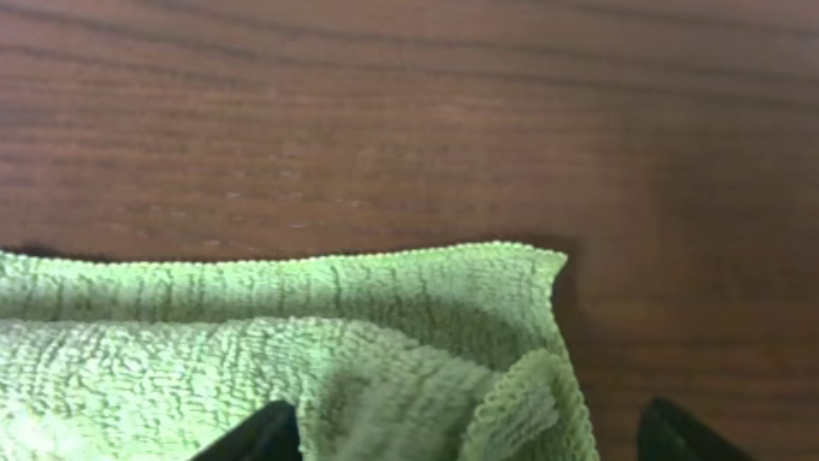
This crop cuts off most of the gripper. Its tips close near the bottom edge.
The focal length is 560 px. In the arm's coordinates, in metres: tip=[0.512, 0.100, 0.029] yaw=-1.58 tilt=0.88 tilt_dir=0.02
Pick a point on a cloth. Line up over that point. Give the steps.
Cloth: at (97, 363)
Going straight down, the gripper lands at: (462, 449)
Offset right in the image ≈ -0.076 m
Offset up in the image ≈ 0.015 m
Image right, in the arm's axes = (cos(yaw), sin(yaw)) = (cos(-1.58), sin(-1.58)) = (-0.009, -1.000)
Image up, in the arm's axes = (-sin(yaw), cos(yaw)) = (1.000, -0.009)
Move = offset right × image right + offset up × image up = -0.076 × (-0.009, -1.000) + 0.015 × (1.000, -0.009) = (0.016, 0.076) m
New position = tip + move = (0.512, 0.100) + (0.016, 0.076) = (0.528, 0.176) m
Length of the move = √(0.016² + 0.076²) = 0.078 m
Lined up to begin with (within 0.02 m)? 0.078 ≥ 0.02, so no
